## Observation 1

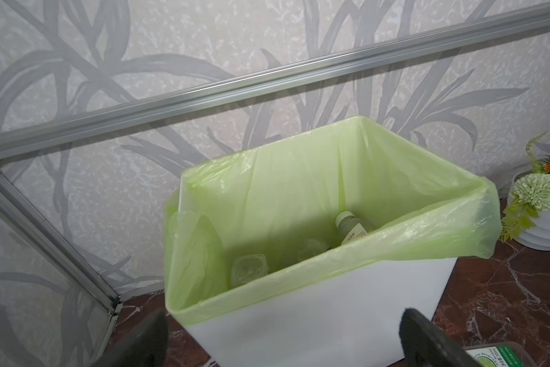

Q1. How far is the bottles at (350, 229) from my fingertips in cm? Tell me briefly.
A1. About 34.4 centimeters.

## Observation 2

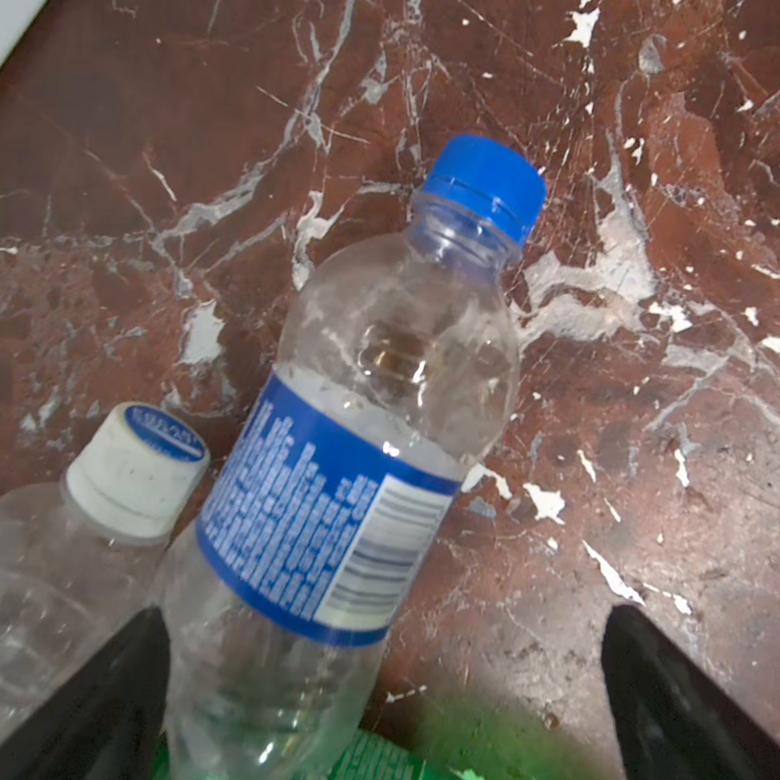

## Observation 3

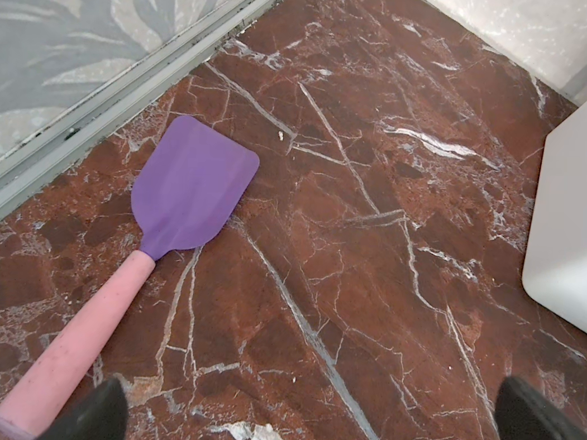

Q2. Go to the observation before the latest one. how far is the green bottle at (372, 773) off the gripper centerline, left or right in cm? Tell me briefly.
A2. 0.3 centimeters to the left, more or less.

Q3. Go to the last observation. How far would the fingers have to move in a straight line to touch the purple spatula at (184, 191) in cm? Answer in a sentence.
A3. Distance is 20.4 centimeters.

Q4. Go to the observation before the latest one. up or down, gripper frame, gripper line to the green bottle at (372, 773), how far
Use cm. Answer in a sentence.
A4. I'd say 7.1 centimeters down.

